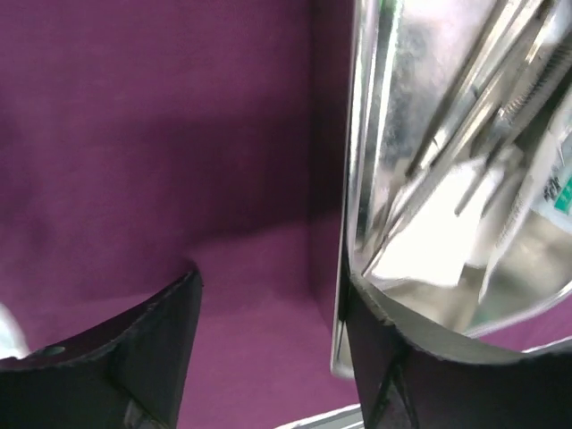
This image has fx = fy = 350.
Input: Find the depth of the surface at 252,132. (Unit: cm)
Output: 12.4 centimeters
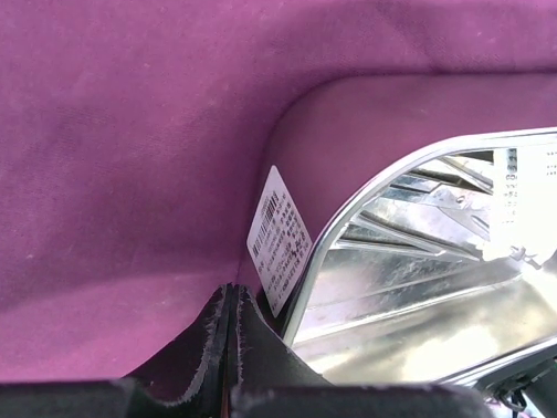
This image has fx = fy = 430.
Input: Find the depth of the surface at 524,267. (Unit: cm)
Output: 24.7 centimeters
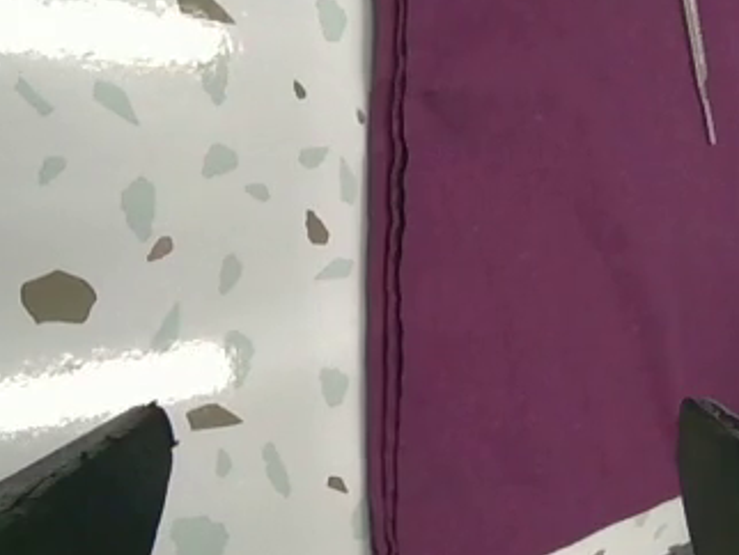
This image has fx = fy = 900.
Input: Find the depth of the surface at 437,212. (Unit: cm)
Output: 31.4 centimeters
